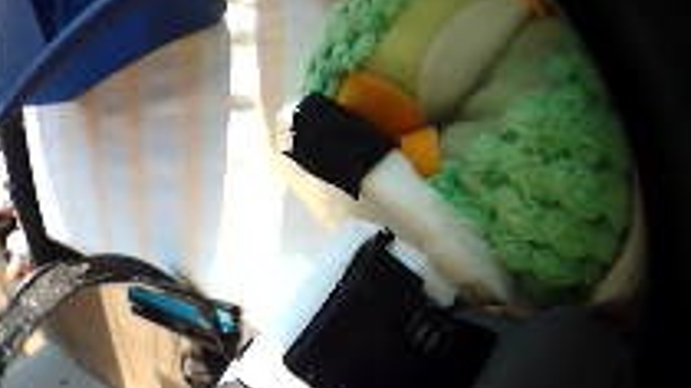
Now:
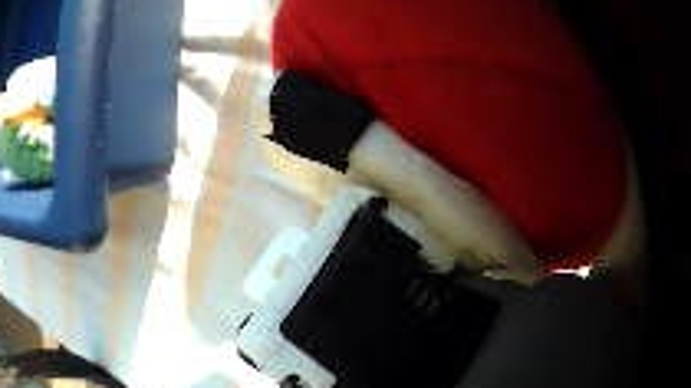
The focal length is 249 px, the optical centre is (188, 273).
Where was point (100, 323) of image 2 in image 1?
[177, 209]
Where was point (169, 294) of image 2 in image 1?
[250, 126]
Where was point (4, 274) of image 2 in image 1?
[72, 214]
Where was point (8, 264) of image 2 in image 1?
[75, 199]
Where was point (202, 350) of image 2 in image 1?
[298, 183]
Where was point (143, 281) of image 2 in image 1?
[220, 125]
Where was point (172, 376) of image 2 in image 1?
[268, 242]
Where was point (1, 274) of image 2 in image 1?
[68, 217]
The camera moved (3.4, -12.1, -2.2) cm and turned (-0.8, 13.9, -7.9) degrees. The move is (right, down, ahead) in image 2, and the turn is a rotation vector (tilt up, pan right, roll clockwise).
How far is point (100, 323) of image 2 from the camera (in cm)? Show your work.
In image 1: (177, 209)
Lens distortion: small
Corrected for the turn = (177, 209) rotated by (0.8, -13.9, 7.9) degrees = (124, 198)
Disparity in y = 198 − 323 = -125 px
Pixels from centre = 198 − 273 = -75 px
Depth = (focal length × move down − pixels from centre × move ahead) ÷ disparity = (249 × (-12.1) − (-75) × (-2.2)) ÷ (-125) = (-3012.9 − 165) ÷ (-125) = -3177.9 ÷ (-125) = 25.4 cm
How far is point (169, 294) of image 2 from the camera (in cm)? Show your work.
In image 1: (250, 126)
Lens distortion: too large to triangulate
Depth by eye ≈ 19.1 cm
